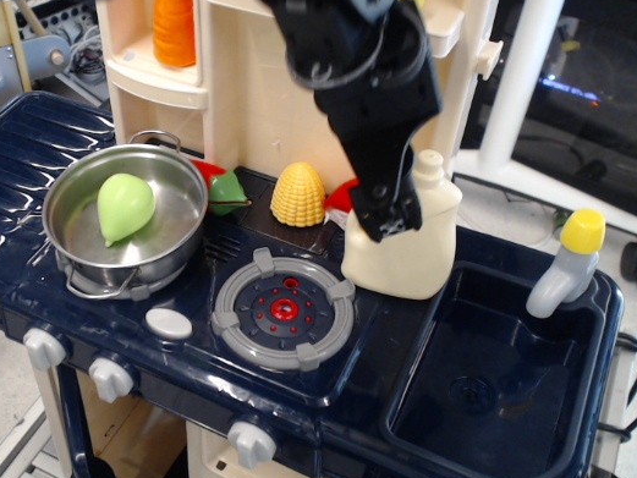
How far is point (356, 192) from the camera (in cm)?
33.1
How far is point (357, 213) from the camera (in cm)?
33.2
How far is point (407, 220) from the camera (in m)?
0.36
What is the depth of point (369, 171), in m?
0.32
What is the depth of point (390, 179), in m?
0.31
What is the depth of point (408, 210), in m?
0.34
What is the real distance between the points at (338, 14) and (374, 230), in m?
0.12
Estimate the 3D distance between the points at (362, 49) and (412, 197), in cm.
7.2
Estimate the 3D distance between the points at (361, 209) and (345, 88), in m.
0.06
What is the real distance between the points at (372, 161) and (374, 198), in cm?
1.8
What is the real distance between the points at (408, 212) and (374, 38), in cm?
8.4
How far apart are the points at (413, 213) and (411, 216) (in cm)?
2.1
